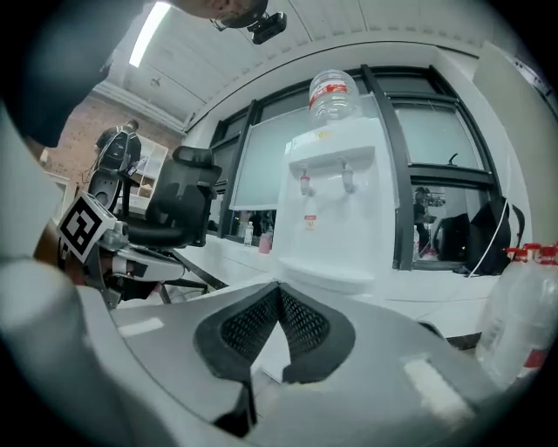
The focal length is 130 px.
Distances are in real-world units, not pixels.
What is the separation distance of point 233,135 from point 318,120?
1.728 metres

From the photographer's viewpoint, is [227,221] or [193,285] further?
[227,221]

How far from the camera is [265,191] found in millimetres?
1293

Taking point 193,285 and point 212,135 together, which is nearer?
point 193,285

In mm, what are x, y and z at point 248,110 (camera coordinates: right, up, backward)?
(-449, 1656, -1608)

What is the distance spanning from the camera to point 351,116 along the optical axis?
0.348 m

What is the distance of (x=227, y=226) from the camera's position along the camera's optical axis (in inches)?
57.59

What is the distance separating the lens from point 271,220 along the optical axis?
1278 millimetres

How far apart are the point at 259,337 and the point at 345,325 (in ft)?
0.189

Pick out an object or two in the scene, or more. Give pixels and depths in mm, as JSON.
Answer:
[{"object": "dispenser", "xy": [336, 210], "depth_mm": 307}]

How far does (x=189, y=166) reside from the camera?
3.022ft

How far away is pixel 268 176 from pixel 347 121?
1.070m

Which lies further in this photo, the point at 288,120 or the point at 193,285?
the point at 288,120

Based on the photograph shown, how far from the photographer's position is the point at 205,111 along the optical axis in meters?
1.918

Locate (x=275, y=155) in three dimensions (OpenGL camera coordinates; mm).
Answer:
(-31, 676, -1283)

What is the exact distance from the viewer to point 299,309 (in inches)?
2.85

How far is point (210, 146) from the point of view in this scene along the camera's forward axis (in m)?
2.008

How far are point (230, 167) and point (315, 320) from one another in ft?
5.739
